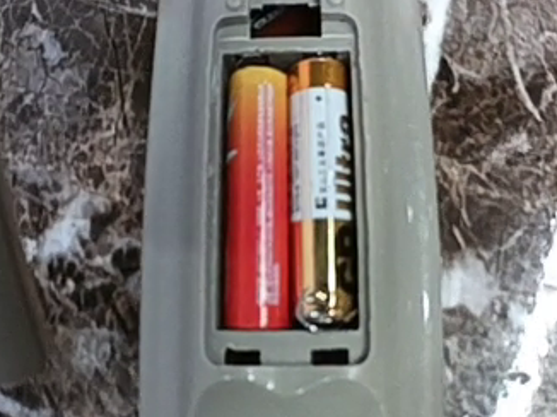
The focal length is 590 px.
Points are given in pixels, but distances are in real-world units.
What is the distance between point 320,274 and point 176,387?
0.090ft

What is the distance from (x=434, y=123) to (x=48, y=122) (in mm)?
82

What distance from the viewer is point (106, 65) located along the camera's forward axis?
0.405ft

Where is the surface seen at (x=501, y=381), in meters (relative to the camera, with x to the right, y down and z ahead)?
(0.042, 0.032, 0.101)

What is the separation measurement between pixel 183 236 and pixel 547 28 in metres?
0.094

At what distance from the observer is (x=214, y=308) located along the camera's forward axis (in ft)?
0.282

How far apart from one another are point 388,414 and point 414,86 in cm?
5.3

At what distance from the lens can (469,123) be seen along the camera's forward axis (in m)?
0.115

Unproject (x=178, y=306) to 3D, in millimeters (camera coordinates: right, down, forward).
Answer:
(-15, 15, 87)

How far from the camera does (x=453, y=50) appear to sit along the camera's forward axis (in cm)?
12.0

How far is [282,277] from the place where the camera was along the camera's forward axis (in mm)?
87

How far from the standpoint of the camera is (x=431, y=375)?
3.30 inches

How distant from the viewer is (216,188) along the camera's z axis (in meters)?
0.091

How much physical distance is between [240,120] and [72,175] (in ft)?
0.145

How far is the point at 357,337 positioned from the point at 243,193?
0.091 feet

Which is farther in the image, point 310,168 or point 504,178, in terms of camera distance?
point 504,178

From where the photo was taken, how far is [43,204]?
11.5 centimetres

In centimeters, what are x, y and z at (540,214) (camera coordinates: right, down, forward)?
(5.2, 0.1, 10.9)

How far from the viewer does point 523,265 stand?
0.107 m

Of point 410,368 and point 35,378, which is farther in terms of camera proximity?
point 35,378

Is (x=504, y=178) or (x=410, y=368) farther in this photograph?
(x=504, y=178)
